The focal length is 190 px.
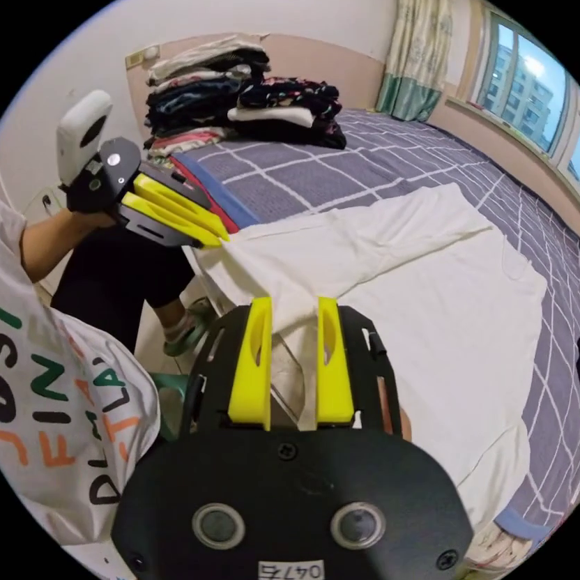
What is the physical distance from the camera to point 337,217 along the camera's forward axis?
1.202ft

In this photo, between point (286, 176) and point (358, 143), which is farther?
point (358, 143)

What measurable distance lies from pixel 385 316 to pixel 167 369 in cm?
97.8

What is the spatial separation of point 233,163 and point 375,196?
0.451 m

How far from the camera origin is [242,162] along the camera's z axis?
0.552 m

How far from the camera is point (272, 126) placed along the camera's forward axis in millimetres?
624

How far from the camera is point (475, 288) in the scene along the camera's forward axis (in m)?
0.305

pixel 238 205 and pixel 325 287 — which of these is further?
pixel 238 205

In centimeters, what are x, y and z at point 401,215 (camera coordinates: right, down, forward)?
(26.1, -18.1, 39.9)

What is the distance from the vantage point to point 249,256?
311 mm

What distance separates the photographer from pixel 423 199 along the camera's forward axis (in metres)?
0.448

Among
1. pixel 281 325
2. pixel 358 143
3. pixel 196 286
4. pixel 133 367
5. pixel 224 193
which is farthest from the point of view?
pixel 196 286

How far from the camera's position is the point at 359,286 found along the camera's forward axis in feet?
0.943

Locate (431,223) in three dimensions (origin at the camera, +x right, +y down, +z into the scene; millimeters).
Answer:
(350, -171, 393)

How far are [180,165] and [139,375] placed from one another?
26.98 inches

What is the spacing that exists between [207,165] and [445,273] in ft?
2.420

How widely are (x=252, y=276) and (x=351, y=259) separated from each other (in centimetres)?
16.3

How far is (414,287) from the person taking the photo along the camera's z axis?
0.297 metres

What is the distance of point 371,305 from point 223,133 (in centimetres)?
93.4

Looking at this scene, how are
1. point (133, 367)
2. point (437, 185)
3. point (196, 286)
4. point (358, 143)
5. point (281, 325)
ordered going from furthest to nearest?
1. point (196, 286)
2. point (358, 143)
3. point (437, 185)
4. point (133, 367)
5. point (281, 325)

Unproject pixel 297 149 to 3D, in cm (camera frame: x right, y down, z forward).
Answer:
(2.0, -52.4, 62.5)

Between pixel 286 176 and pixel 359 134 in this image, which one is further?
pixel 359 134

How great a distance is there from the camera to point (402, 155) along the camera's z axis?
0.691 metres
